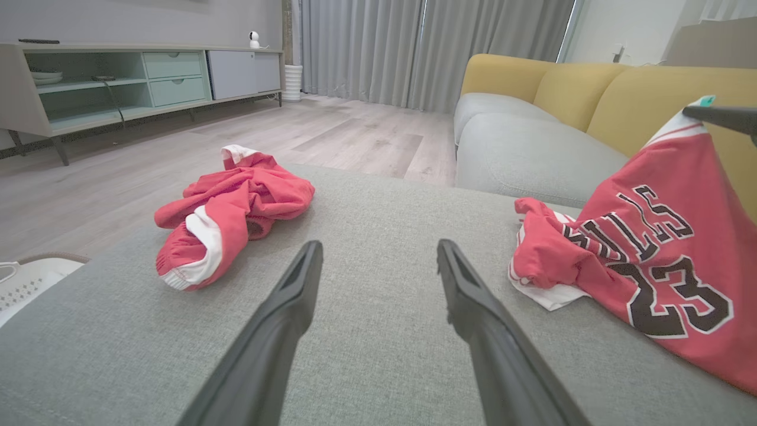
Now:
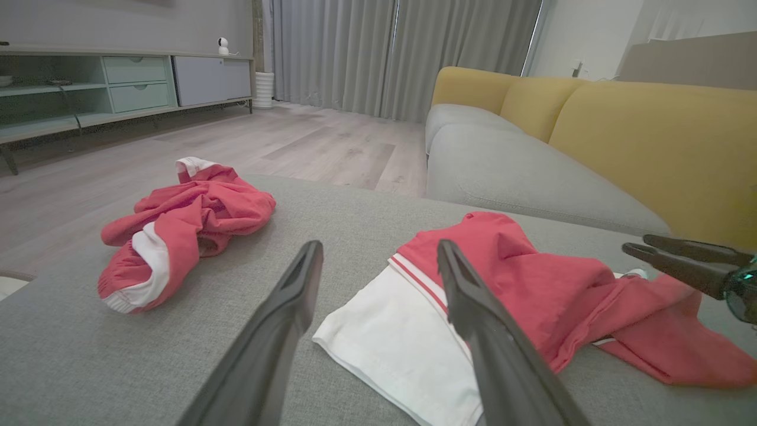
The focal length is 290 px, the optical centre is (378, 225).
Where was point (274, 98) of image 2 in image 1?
[302, 91]
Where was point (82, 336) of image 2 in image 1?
[141, 310]
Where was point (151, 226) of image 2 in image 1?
[202, 209]
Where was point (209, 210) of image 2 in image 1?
[256, 195]
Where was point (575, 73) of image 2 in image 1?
[616, 58]
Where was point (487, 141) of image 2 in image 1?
[522, 130]
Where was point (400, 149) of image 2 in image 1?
[427, 140]
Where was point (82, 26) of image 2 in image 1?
[123, 24]
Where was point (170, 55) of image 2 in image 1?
[205, 50]
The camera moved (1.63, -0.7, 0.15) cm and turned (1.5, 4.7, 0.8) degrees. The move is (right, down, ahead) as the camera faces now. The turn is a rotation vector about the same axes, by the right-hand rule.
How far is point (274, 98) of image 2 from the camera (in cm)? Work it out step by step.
Match in image 1: (302, 91)
Lens distortion: small
With the camera's turn undone = (302, 91) rotated by (-1.5, -4.7, -0.8) degrees = (275, 98)
Disparity in x = 275 - 274 = 1 px, too small to triangulate
Depth by eye ~ 374.9 cm
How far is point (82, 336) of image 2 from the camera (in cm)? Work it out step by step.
Match in image 1: (141, 310)
Lens distortion: too large to triangulate
Depth by eye ~ 21.1 cm
